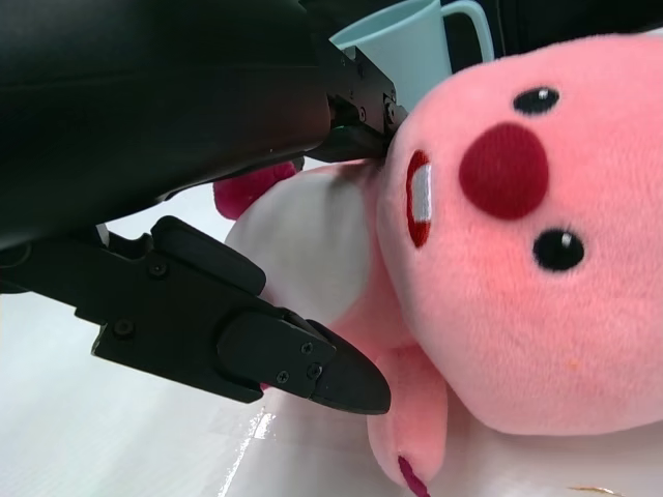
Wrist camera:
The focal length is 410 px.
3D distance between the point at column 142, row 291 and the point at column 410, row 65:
229 mm.
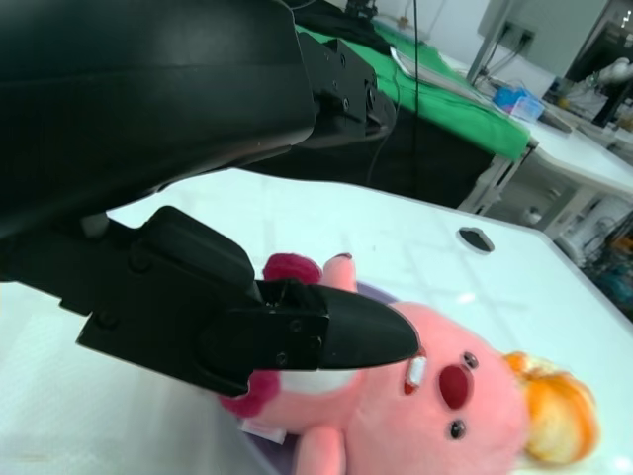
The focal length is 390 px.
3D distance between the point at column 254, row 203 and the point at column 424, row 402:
319 mm.
